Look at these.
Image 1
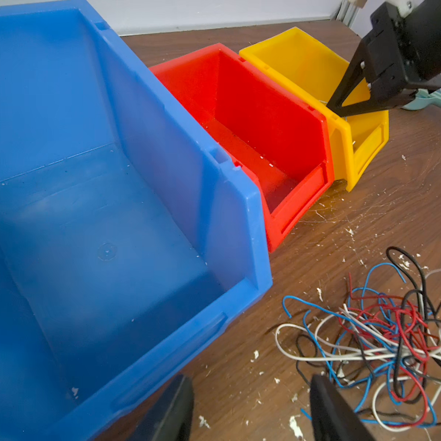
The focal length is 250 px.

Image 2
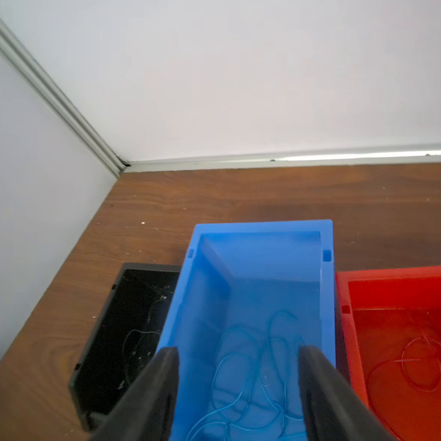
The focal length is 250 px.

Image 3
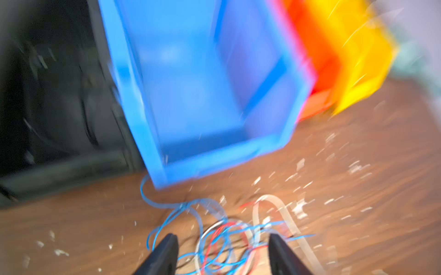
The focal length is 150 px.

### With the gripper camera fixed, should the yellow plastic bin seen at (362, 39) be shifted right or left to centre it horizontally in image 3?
left

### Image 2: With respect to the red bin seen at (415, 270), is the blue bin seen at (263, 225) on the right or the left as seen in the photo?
left

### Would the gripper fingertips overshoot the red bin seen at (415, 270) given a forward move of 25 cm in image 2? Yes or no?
Yes

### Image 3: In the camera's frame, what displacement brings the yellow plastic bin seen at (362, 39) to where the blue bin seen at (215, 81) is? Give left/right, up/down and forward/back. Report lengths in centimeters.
left by 27.4, then down by 9.1, then back by 3.8

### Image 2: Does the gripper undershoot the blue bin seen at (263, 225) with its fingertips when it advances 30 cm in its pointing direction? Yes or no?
No

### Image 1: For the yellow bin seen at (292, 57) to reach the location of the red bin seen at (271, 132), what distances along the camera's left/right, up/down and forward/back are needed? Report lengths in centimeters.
left by 3.5, then down by 11.7, then back by 5.2

